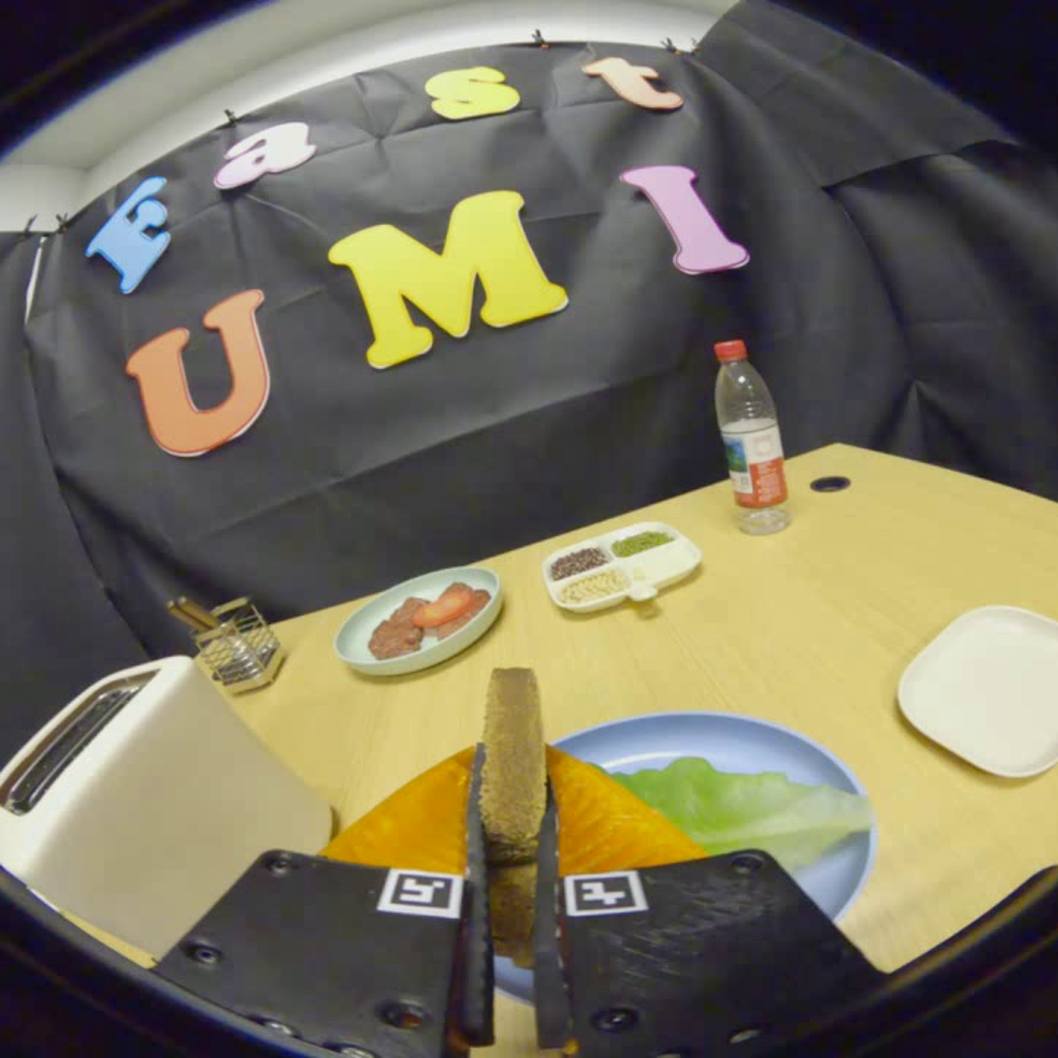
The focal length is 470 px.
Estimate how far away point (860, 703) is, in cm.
21.4
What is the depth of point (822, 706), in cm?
22.8
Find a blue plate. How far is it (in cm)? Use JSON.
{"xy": [637, 744], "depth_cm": 23.0}
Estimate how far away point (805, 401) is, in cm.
78.0
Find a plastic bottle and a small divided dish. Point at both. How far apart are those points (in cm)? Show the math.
Plastic bottle: at (741, 394), depth ≈ 42.7 cm
Small divided dish: at (629, 575), depth ≈ 46.1 cm
Offset across the image ≈ 24.0 cm
Depth offset = 46.1 - 42.7 = 3.4 cm
Straight-line distance = sqrt(offset across the image^2 + depth offset^2) = sqrt(24.0^2 + 3.4^2) = 24.2 cm
